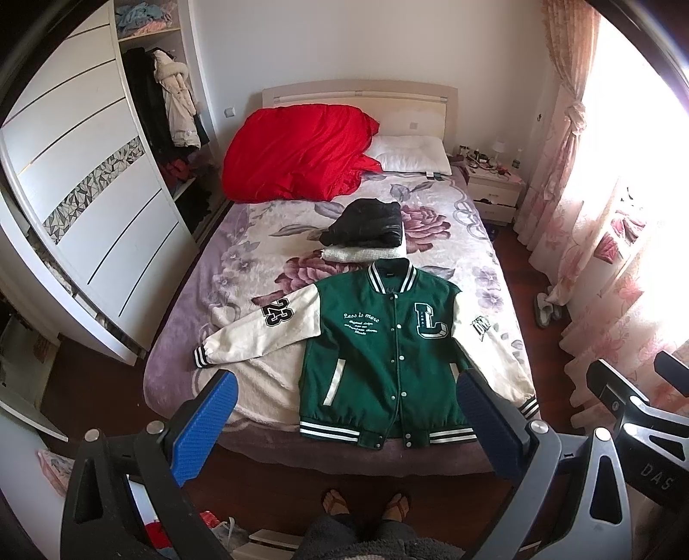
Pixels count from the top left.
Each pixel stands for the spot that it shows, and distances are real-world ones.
**How far does the spot at pixel (380, 197) sit from the spot at pixel (349, 102)? A rough figure will do.**
0.8 m

**The spot at pixel (230, 244) — depth? A rough figure will do.**
1.1 m

**What's the distance to the spot at pixel (349, 102) from the camera position? A rough figure will do.**
1.4 m

**What's the camera's distance to the spot at pixel (430, 152)? A rough figure will do.**
1.4 m

**I'm checking: the spot at pixel (380, 197) further than 0.6 m from the camera? (Y/N)**
Y

